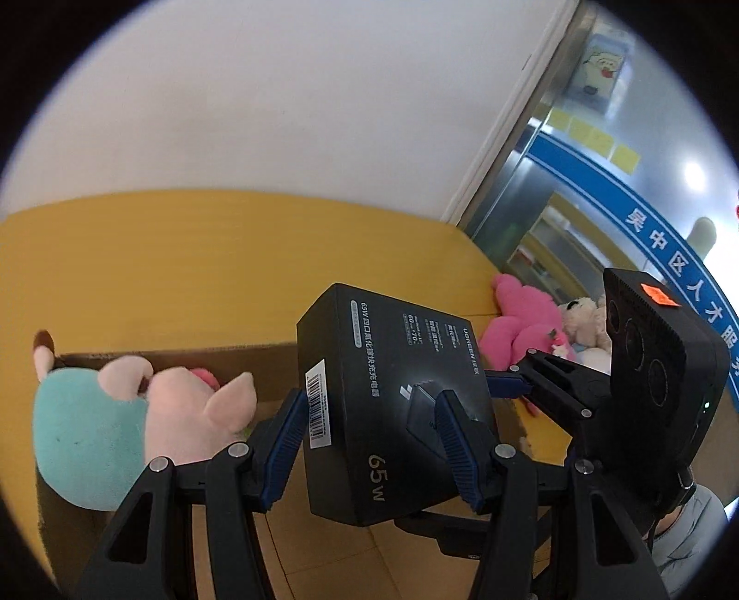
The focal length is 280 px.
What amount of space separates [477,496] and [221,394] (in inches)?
6.15

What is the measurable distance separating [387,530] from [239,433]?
153mm

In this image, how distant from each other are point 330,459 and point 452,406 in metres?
0.05

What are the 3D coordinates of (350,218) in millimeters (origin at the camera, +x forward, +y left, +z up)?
(613, 48, 229)

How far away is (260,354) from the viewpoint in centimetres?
21.3

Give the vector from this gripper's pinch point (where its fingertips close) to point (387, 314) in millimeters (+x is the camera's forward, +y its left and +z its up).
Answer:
(4, -8, 37)

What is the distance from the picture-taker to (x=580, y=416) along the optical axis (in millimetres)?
116

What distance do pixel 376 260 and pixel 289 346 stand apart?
335 millimetres

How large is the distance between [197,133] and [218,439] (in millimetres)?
571

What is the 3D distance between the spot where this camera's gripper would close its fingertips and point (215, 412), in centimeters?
10.1

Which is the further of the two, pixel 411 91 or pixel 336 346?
pixel 411 91

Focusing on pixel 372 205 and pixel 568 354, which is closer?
pixel 568 354

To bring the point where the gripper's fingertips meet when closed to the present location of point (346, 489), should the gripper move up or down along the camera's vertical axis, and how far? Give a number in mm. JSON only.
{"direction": "down", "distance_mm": 28}

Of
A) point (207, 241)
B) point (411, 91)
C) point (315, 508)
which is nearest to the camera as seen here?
point (315, 508)

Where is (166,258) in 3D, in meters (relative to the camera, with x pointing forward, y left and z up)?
(0.321, 0.291, 0.087)

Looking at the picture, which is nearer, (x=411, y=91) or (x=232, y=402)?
(x=232, y=402)

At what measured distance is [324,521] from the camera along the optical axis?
18.8 cm

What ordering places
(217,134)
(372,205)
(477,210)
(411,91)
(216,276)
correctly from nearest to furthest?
(216,276) → (217,134) → (411,91) → (372,205) → (477,210)

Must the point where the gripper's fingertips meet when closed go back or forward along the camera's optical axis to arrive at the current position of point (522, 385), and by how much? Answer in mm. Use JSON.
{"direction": "forward", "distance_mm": 36}

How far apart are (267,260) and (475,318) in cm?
37.9

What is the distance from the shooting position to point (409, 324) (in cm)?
13.9

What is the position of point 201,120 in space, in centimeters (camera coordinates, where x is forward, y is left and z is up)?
(37.8, 33.3, 39.2)

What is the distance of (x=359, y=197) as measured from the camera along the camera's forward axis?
0.70 metres

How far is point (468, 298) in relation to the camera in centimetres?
55.5

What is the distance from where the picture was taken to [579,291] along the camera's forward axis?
0.60 metres

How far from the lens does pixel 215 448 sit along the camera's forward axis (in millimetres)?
140

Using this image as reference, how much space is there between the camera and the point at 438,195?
798 mm
